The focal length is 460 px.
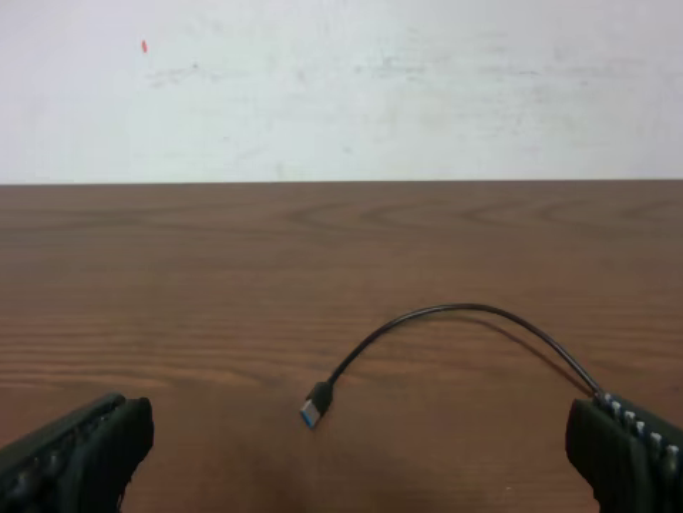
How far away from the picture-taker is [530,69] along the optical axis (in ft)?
1.78

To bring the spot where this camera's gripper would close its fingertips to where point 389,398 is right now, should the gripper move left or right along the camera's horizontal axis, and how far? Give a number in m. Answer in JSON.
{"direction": "right", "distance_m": 0.029}

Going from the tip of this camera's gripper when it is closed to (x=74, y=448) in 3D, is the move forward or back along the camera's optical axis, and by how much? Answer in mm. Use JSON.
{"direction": "back", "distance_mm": 21}

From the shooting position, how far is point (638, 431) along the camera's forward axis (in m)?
0.08

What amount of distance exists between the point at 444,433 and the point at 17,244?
1.519 ft

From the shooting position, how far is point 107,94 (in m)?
0.56

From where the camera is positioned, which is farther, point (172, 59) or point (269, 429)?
point (172, 59)

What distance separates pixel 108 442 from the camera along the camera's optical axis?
84mm

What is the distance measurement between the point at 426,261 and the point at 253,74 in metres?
0.30

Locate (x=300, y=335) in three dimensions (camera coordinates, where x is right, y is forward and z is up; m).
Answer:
(-0.031, 0.363, -0.062)

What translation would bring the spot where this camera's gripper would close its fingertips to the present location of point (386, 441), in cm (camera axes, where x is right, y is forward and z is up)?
(2.4, 18.6, -7.9)

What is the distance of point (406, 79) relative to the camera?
54.8 centimetres

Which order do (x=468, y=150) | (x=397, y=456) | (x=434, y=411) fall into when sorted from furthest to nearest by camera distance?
(x=468, y=150) → (x=434, y=411) → (x=397, y=456)

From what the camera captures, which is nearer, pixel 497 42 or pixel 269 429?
pixel 269 429

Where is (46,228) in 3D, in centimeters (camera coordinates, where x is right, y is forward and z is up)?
(-32.0, 51.4, 3.0)

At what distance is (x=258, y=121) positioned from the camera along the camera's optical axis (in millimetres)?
573

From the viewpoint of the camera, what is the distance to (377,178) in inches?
24.17

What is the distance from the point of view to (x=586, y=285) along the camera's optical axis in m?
0.41

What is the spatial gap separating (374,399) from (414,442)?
1.58 inches

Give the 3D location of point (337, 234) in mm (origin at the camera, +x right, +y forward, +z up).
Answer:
(-3, 495, 24)

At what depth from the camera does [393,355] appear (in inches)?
13.47

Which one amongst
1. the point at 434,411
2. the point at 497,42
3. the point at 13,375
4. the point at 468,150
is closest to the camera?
the point at 434,411

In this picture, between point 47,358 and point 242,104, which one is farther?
point 242,104

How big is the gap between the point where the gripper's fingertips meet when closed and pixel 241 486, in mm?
198

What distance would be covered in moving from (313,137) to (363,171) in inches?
3.09

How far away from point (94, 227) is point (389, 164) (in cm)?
35.5

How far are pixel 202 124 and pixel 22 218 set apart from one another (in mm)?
228
